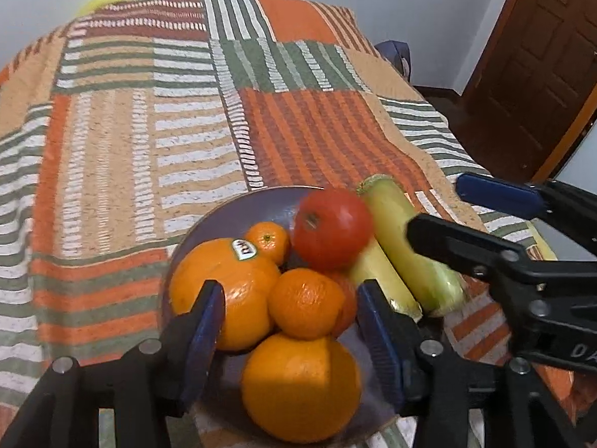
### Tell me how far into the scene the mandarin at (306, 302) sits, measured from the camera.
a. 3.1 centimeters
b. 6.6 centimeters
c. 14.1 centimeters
c. 14.1 centimeters

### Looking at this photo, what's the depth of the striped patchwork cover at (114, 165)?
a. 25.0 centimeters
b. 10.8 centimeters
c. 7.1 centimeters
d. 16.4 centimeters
a. 25.0 centimeters

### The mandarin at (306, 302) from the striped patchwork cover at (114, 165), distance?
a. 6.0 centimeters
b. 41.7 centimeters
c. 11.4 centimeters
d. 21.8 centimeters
d. 21.8 centimeters

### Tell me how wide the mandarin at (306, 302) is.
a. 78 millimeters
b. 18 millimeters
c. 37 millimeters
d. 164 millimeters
c. 37 millimeters

